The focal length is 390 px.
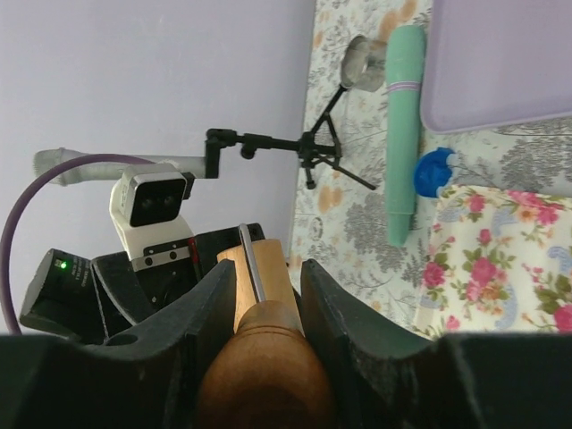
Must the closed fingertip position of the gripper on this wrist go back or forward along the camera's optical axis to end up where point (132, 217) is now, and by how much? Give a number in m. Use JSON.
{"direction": "forward", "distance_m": 0.130}

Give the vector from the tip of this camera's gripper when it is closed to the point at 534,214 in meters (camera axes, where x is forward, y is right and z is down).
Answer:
(0.154, 0.198, -0.020)

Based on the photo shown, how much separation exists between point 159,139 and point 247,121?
0.181 metres

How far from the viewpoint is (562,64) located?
0.961 ft

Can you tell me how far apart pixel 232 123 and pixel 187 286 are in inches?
21.80

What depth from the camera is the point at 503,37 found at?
34.2 cm

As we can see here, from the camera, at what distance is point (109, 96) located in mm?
702

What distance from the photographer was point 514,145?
326 mm

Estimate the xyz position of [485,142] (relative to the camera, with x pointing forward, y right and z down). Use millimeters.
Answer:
(354, 179, -65)

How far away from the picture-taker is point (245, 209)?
825 millimetres

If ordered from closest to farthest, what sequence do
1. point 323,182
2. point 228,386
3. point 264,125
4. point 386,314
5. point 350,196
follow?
point 228,386, point 386,314, point 350,196, point 323,182, point 264,125

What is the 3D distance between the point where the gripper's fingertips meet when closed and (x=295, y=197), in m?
0.611

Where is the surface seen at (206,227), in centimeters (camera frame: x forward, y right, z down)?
(79.8, -16.7, 2.7)

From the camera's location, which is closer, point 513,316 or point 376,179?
point 513,316

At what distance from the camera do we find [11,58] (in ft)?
2.091

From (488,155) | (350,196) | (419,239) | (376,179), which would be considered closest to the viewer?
(488,155)

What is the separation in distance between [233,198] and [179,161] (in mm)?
289

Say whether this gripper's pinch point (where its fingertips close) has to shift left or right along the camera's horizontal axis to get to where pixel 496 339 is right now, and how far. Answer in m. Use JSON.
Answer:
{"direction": "right", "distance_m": 0.025}

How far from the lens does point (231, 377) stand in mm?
79

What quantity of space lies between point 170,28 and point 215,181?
305 mm

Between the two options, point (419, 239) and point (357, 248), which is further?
point (357, 248)

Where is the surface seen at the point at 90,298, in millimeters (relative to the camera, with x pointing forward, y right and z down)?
(302, -157, 68)

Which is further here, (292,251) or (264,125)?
(264,125)

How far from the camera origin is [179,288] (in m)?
0.290

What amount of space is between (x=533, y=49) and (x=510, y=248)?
0.160m

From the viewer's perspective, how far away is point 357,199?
546 mm

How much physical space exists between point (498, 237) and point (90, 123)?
0.676 meters
